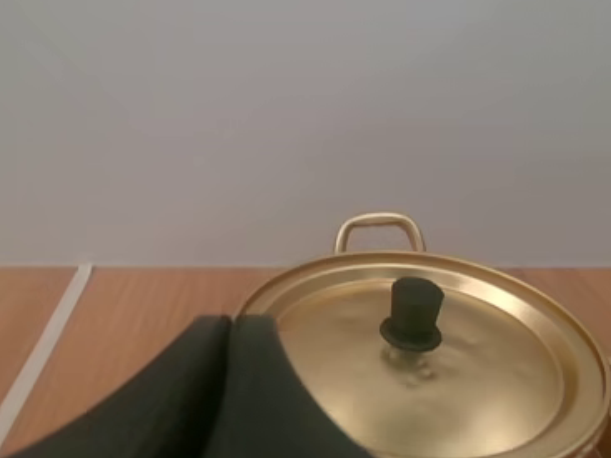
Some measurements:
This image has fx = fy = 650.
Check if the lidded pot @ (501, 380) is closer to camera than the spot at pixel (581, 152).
Yes

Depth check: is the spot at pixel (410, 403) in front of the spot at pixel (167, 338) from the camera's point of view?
Yes

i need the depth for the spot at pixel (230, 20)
43.0 centimeters

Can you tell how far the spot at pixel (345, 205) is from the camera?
49.2 centimeters

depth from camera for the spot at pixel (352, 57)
44.3 centimeters

